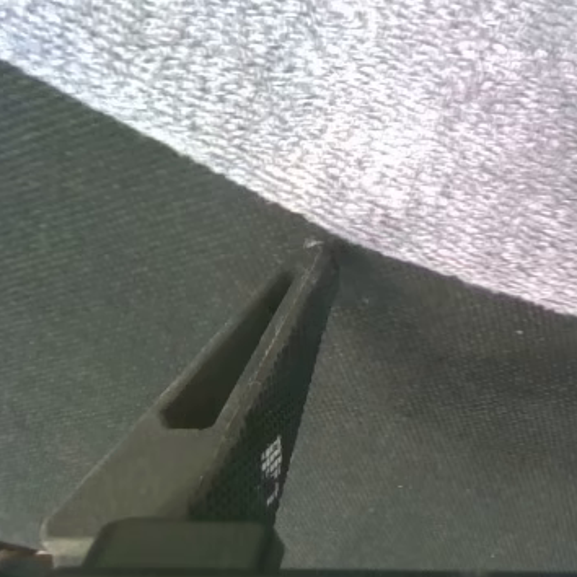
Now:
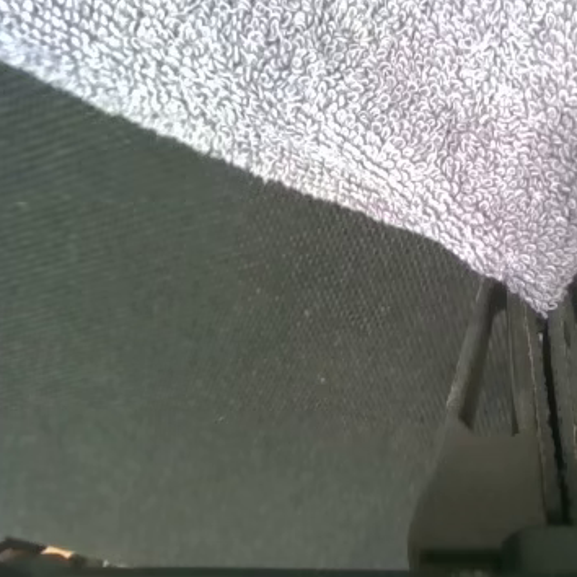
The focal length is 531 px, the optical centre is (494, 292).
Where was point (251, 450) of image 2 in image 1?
hidden
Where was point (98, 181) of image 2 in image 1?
[71, 163]
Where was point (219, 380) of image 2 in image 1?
hidden
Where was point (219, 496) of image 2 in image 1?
hidden
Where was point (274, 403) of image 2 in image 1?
hidden
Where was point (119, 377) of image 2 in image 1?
[98, 368]
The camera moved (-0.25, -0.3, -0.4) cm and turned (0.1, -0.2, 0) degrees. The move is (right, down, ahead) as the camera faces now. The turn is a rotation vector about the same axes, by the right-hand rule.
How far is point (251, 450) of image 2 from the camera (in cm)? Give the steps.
Match in image 1: hidden, so can't triangulate
Depth ~ 17.5 cm
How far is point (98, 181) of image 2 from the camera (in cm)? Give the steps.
Match in image 1: (71, 163)
Lens distortion: too large to triangulate
Depth ~ 12.4 cm
